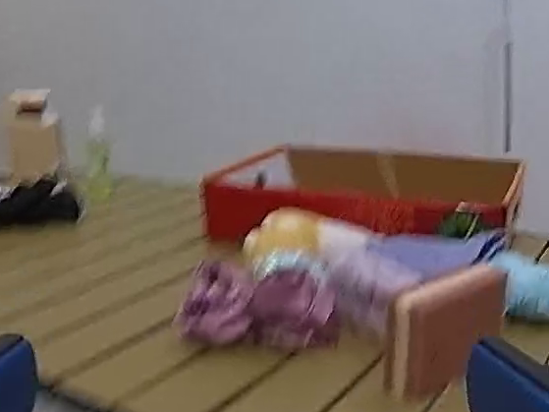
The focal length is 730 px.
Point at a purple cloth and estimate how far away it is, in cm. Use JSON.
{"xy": [288, 308], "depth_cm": 52.5}
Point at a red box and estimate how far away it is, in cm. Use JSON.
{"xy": [249, 193], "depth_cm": 77.3}
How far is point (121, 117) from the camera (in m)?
2.675
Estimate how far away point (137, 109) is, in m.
2.623
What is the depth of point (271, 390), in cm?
48.0
